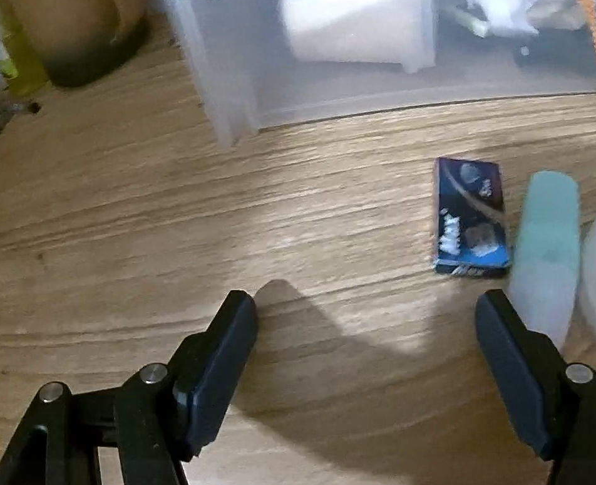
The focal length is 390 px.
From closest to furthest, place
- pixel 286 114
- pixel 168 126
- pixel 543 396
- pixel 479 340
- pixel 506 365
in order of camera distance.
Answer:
pixel 543 396
pixel 506 365
pixel 479 340
pixel 286 114
pixel 168 126

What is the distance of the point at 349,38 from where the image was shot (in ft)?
0.418

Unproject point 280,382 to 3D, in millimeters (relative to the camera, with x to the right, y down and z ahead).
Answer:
(-7, 45, 118)

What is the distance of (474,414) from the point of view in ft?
0.335

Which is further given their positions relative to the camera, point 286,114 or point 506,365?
point 286,114

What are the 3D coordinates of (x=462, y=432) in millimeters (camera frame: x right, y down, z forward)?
(47, 60, 100)

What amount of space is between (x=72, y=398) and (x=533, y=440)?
0.102 m

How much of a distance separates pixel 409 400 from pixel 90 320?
0.122 metres

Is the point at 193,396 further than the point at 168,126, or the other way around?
the point at 168,126

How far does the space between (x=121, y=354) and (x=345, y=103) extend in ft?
0.453

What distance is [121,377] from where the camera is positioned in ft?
0.413

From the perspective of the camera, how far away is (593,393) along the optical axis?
0.189 feet

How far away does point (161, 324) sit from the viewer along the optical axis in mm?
134

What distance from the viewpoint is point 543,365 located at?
7.1 centimetres

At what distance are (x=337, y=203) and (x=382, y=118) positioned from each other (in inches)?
2.01

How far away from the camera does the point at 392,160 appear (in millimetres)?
154

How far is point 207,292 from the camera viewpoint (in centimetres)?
13.8

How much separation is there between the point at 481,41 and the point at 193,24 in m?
0.115

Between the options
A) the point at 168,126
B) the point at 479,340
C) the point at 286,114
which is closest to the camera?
the point at 479,340

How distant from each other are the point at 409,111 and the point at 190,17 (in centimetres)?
10.7

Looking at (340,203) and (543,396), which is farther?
(340,203)

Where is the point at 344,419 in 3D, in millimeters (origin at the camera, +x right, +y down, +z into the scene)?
(12, 55, 110)

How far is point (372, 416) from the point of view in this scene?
109 millimetres
